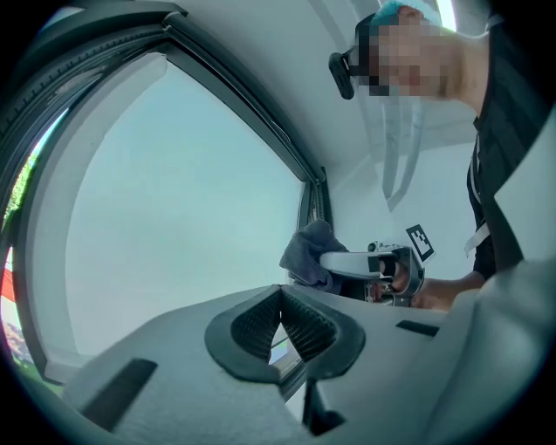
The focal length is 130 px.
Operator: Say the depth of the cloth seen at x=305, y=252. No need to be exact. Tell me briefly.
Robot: Roughly 6 inches from the viewpoint.
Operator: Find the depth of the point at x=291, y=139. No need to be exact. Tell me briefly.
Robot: Its depth is about 17 inches.
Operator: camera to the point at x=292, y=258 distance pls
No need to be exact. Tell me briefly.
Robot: It's about 6 inches away.
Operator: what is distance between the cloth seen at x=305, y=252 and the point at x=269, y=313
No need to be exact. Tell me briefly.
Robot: Approximately 3 inches.
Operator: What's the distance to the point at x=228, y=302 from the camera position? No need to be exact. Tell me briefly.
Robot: The camera is 3 inches from the point at x=228, y=302.
